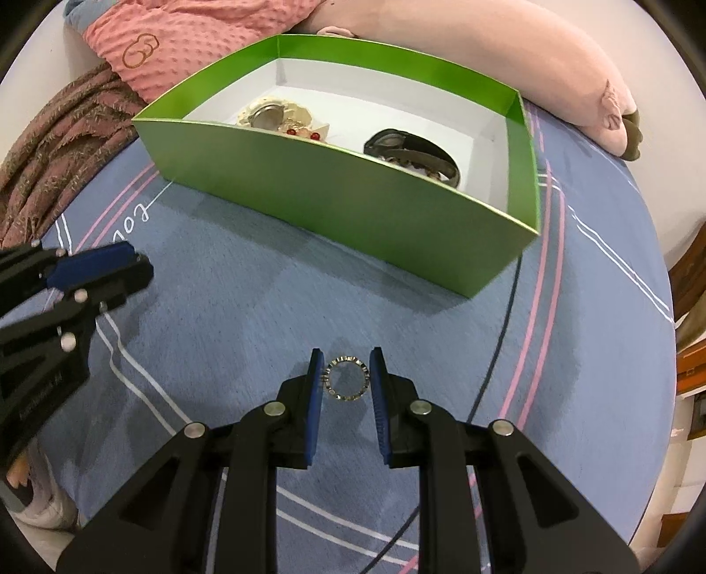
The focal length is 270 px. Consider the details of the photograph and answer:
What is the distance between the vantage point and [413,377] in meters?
0.140

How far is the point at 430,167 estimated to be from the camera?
7.55 inches

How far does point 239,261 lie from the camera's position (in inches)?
6.45

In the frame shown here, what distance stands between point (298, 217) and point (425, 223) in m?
0.081

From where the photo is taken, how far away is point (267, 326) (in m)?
0.148

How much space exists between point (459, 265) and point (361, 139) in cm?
15.4

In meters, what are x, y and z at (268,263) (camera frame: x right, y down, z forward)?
(-0.050, -0.015, 0.164)

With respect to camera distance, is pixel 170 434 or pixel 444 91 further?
pixel 444 91

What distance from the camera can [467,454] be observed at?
6.3 cm

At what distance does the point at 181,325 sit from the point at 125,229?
12.0 cm

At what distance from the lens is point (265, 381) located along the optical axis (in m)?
0.135

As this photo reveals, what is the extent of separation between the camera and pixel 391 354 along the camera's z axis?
0.475 ft

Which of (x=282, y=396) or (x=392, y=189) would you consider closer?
(x=282, y=396)

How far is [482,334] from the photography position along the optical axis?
0.152 meters

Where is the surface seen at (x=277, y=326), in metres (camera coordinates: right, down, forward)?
(-0.040, 0.021, 0.148)

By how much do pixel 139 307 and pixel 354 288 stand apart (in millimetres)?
149

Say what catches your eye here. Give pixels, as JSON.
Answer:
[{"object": "thin dark cable", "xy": [507, 318]}, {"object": "beaded silver bracelet ring", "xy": [345, 379]}]

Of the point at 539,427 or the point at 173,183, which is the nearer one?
the point at 539,427
